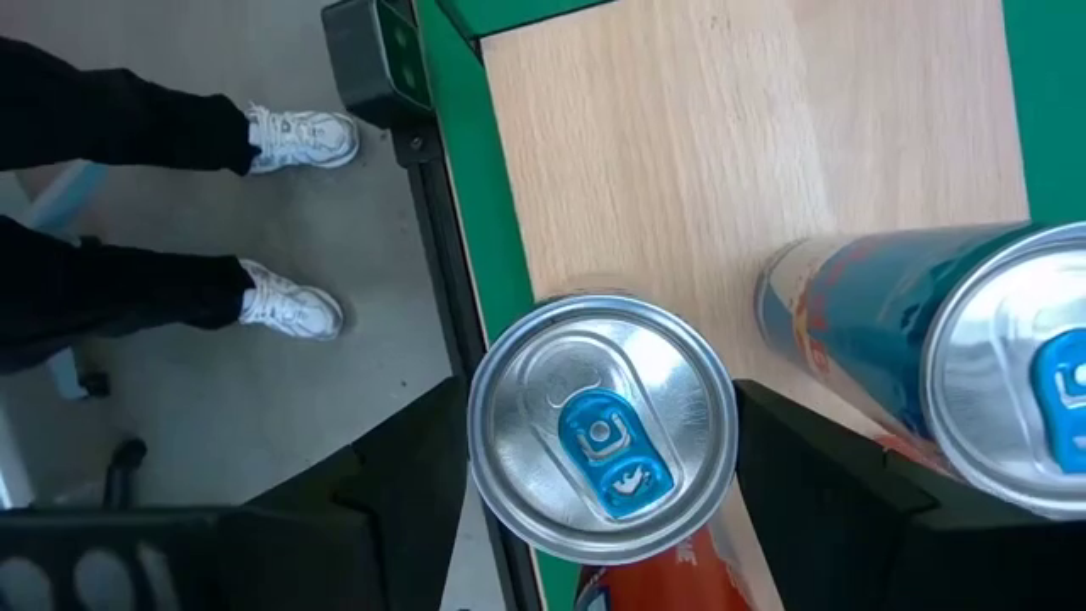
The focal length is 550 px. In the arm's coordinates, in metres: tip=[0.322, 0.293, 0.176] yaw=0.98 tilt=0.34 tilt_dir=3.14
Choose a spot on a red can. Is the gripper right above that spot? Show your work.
Red can: pixel (604, 431)
Spot straight below the gripper: (600, 402)
Error right in the image: about 0.003 m
Error up in the image: about 0.001 m
Image right, in the arm's axes = (cos(yaw), sin(yaw)) = (cos(0.98), sin(0.98)) = (0.557, 0.830)
Image up, in the arm's axes = (-sin(yaw), cos(yaw)) = (-0.830, 0.557)
Move = error right * image right + error up * image up = 0.003 * (0.557, 0.830) + 0.001 * (-0.830, 0.557) = (0.001, 0.003) m
Goal = tip + move = (0.322, 0.293) + (0.001, 0.003) = (0.323, 0.296) m
Distance to move = sqrt(0.001^2 + 0.003^2) = 0.003 m
Lined up (within 0.02 m)? 0.003 < 0.02, so yes
